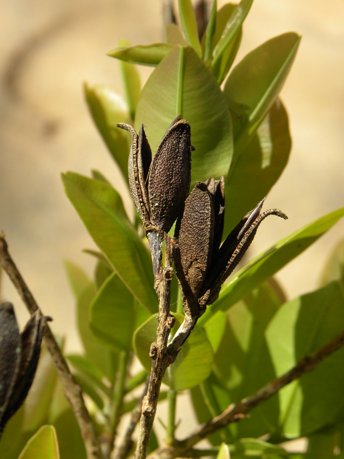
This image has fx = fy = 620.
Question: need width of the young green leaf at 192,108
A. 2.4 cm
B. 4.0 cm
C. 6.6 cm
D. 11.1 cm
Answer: A

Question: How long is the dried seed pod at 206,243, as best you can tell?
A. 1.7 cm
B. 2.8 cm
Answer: B

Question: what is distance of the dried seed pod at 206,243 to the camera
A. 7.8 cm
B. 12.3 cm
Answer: B

